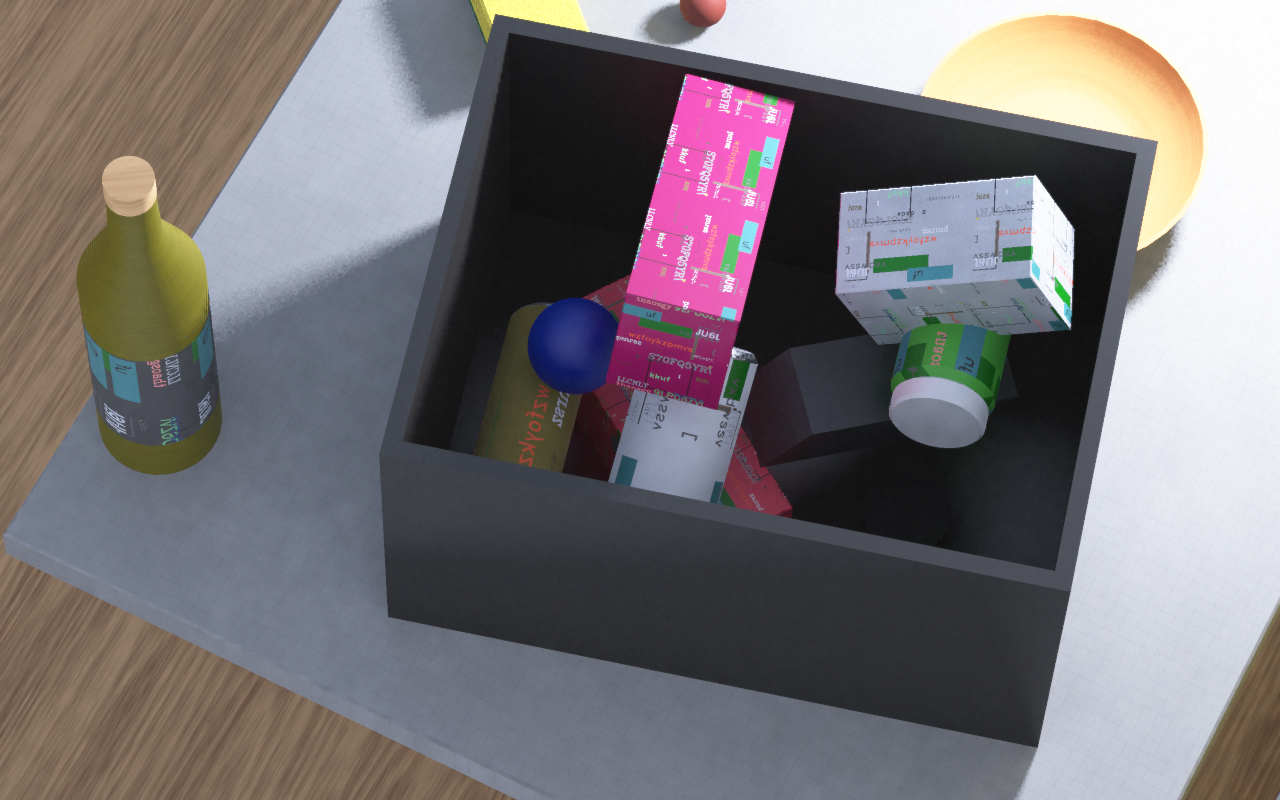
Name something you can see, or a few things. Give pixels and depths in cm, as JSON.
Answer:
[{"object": "ball", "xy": [572, 345], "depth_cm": 315.8}, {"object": "bottle", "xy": [148, 330], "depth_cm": 314.6}]

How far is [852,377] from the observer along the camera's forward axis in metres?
3.19

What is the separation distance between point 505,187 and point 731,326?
0.32 metres

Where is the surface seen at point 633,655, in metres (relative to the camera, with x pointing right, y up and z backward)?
(-0.004, -0.153, -3.245)

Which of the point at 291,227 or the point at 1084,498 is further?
the point at 291,227

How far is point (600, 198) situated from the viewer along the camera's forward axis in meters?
3.36

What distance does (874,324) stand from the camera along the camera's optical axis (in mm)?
3171

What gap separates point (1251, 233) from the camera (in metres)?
3.40

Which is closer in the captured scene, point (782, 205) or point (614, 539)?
point (614, 539)

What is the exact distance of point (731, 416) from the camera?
10.389ft

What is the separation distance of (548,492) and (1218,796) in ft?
3.39

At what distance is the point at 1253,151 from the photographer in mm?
3431

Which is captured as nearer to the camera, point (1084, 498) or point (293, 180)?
point (1084, 498)

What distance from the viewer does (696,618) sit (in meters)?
3.18

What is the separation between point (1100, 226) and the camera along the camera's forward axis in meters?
3.26

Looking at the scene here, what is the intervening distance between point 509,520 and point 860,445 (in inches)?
9.95

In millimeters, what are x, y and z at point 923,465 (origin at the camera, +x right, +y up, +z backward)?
(174, -40, -3322)

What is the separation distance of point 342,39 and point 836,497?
0.45m
